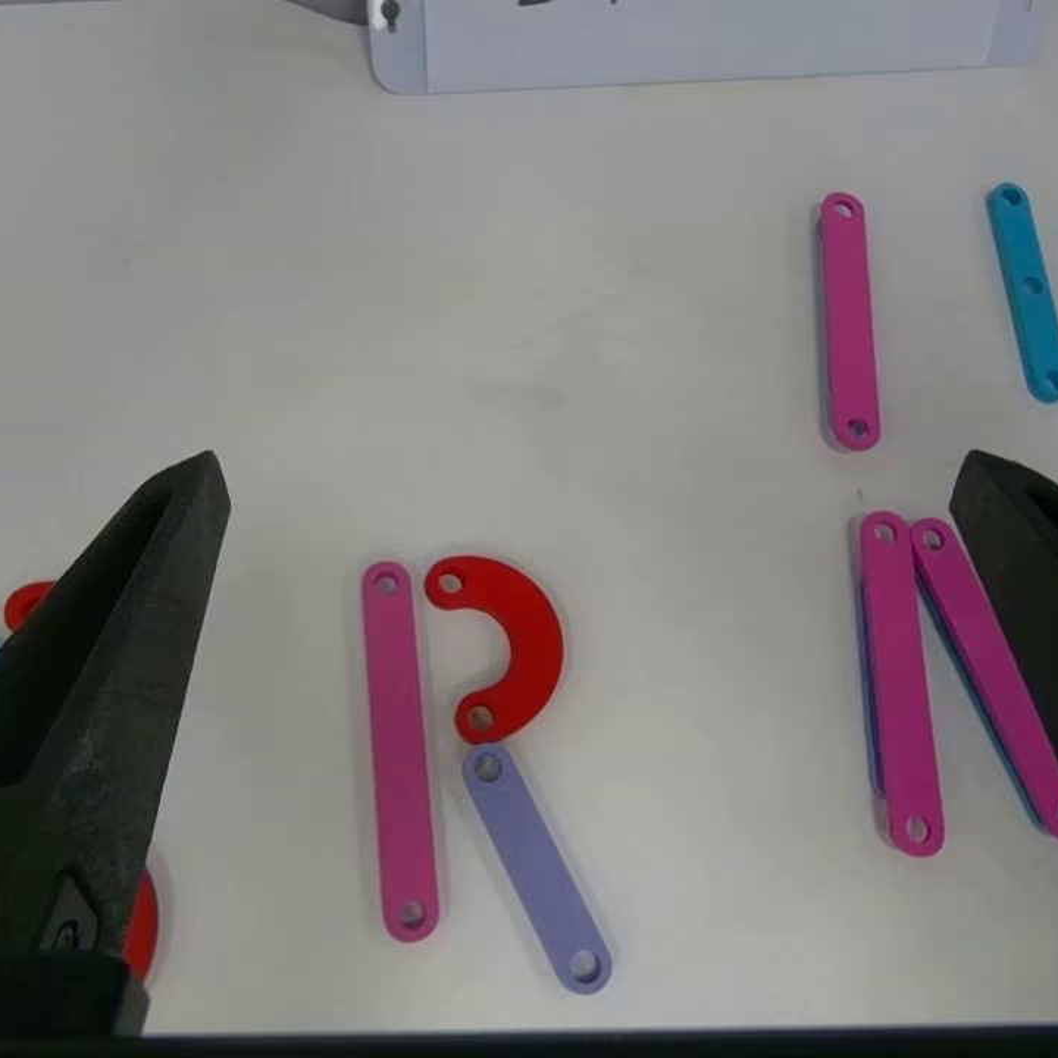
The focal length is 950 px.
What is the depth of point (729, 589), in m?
0.370
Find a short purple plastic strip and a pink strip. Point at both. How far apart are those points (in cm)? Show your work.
Short purple plastic strip: at (497, 788), depth ≈ 32.4 cm
Pink strip: at (398, 754), depth ≈ 32.4 cm
Offset across the image ≈ 3.6 cm
Depth offset = 32.4 - 32.4 = 0.0 cm
Total distance = √(offset across the image² + depth offset²) = √(3.6² + 0.0²) = 3.6 cm
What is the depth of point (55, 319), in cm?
37.8
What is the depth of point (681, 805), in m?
0.336
